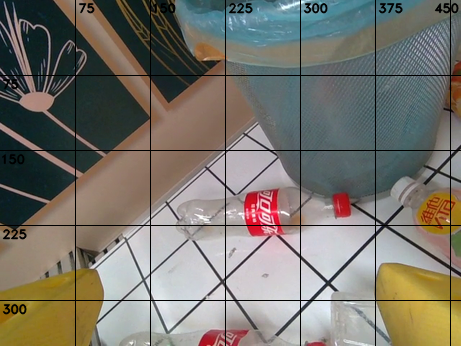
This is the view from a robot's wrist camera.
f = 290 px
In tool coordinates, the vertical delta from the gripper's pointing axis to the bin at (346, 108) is 15 mm up.
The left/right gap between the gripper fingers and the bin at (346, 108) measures 98 mm to the right.
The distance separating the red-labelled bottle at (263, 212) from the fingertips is 274 mm.
